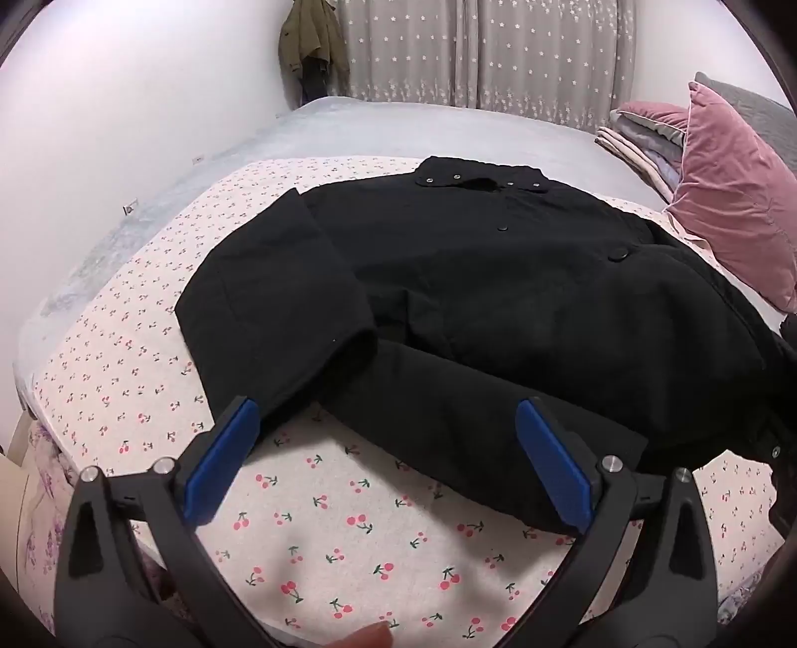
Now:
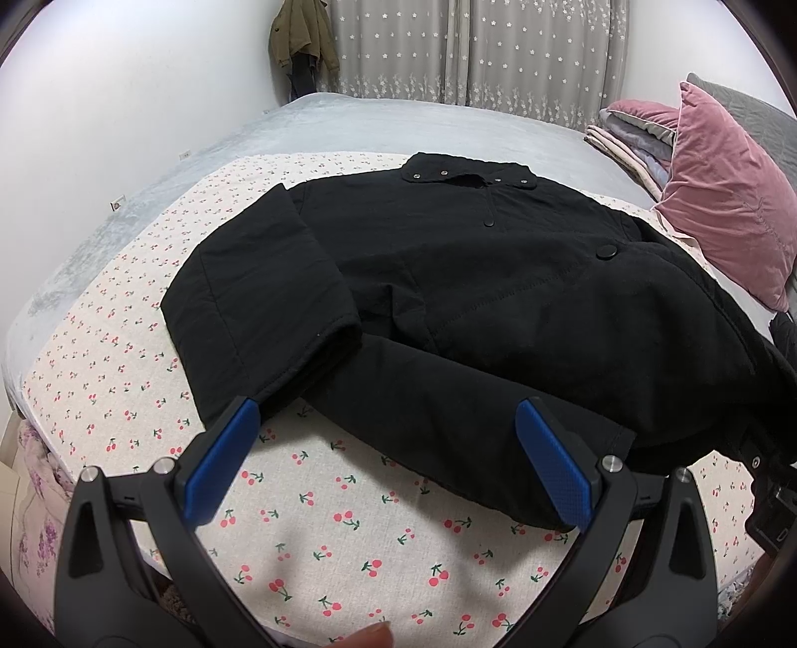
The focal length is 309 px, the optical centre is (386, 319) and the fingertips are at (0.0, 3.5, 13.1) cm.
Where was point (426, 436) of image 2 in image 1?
[440, 441]
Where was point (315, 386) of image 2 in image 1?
[330, 391]
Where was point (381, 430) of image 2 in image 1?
[398, 435]
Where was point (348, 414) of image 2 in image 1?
[365, 419]
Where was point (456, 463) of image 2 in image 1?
[472, 469]
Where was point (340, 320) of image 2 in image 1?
[356, 325]
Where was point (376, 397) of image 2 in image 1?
[394, 403]
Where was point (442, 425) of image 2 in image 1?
[460, 432]
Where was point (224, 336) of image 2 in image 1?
[240, 340]
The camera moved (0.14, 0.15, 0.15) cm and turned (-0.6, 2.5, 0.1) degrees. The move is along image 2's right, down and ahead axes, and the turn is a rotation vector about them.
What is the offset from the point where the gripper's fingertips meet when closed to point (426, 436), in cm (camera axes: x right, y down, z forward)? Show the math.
Same point in image 1: (440, 441)
Lens distortion: small
With the camera's turn undone = (440, 441) rotated by (0.6, -2.5, -0.1) degrees = (426, 436)
Shift in x = 426 - 426 = 0 px, too small to triangulate
Depth by eye ≈ 15.4 cm
Right of the camera ≈ 2.1 cm
Down from the camera ≈ 6.2 cm
Offset = (right, down, depth) - fingertips = (2.1, 6.2, 15.4) - (0.0, 3.5, 13.1) = (2.1, 2.7, 2.3) cm
Between the fingers? no
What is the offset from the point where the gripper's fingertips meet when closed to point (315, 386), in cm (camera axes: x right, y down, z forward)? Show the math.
Same point in image 1: (330, 391)
Lens distortion: small
With the camera's turn undone = (330, 391) rotated by (0.6, -2.5, -0.1) degrees = (316, 388)
Shift in y = 388 - 386 = 2 px, too small to triangulate
Depth by eye ≈ 19.8 cm
Right of the camera ≈ -4.7 cm
Down from the camera ≈ 4.5 cm
Offset = (right, down, depth) - fingertips = (-4.7, 4.5, 19.8) - (0.0, 3.5, 13.1) = (-4.7, 1.0, 6.7) cm
Between the fingers? no
